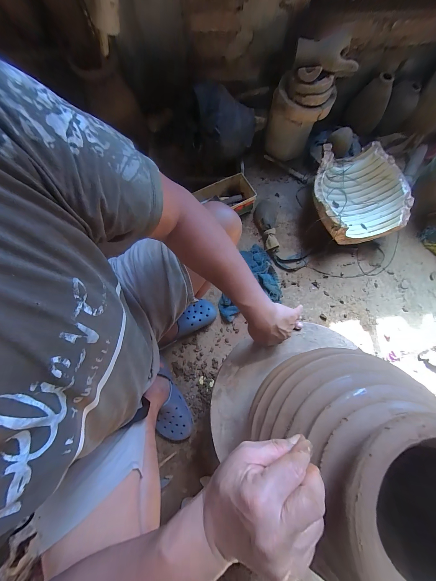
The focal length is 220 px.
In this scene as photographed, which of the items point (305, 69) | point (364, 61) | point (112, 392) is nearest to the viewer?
point (112, 392)

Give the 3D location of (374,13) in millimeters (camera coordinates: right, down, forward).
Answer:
(496, -878, 697)

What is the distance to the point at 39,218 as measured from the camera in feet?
0.56

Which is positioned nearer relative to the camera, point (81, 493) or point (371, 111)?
point (81, 493)

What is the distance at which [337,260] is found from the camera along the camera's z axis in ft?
2.75

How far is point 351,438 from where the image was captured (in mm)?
227

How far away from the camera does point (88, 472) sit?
1.312 feet

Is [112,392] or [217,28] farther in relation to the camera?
[217,28]

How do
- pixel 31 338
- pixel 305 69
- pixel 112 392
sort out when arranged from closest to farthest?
pixel 31 338 → pixel 112 392 → pixel 305 69

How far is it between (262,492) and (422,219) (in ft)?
3.60

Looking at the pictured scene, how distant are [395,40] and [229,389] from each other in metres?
1.18

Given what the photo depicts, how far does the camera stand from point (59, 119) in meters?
0.18

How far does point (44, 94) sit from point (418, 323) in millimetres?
1105

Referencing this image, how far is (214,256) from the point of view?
33.0cm

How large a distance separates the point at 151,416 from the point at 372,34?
1.40 meters

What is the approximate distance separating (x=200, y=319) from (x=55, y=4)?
1.07m

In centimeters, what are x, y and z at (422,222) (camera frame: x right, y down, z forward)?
(80.1, -26.6, 86.1)

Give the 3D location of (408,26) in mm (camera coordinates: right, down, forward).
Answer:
(590, -819, 681)

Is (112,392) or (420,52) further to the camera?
(420,52)

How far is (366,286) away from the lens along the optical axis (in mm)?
826

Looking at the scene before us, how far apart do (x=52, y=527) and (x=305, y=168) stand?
1.24m

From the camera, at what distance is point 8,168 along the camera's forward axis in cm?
14.8

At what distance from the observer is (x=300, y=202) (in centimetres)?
88.1
